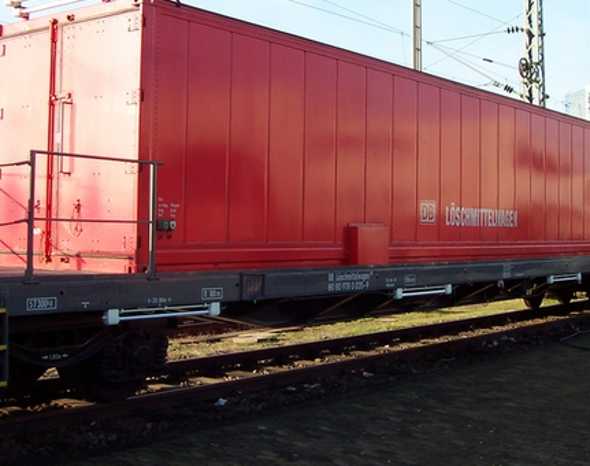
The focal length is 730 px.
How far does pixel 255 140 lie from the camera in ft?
26.0

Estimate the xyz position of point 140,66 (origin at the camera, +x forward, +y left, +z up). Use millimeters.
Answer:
(6718, 1431, 1540)

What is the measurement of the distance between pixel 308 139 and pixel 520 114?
549 cm

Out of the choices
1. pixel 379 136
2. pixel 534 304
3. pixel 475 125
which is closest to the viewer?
pixel 379 136

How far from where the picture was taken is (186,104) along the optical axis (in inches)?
282

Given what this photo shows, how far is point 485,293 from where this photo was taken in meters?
11.7

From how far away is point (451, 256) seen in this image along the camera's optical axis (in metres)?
10.7

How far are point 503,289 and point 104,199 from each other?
24.5 ft

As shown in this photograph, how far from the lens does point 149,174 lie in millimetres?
6792

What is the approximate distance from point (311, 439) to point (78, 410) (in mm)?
2089

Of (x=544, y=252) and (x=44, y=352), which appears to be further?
(x=544, y=252)

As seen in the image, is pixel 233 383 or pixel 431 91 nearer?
pixel 233 383

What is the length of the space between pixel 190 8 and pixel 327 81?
7.20 feet

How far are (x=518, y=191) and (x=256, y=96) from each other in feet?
20.0

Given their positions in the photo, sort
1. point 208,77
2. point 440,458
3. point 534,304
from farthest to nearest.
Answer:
point 534,304
point 208,77
point 440,458

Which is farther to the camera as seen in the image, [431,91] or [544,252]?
[544,252]

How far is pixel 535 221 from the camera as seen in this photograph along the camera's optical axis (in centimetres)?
1267

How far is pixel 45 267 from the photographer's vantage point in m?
7.32

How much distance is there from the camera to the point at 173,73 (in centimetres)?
702

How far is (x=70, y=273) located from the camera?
6.58 metres

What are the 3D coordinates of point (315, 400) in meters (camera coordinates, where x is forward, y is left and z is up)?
(7.80, -0.22, -1.80)

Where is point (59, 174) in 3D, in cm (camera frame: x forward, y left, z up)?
(738, 239, 59)

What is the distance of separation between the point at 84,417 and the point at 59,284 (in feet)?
4.39
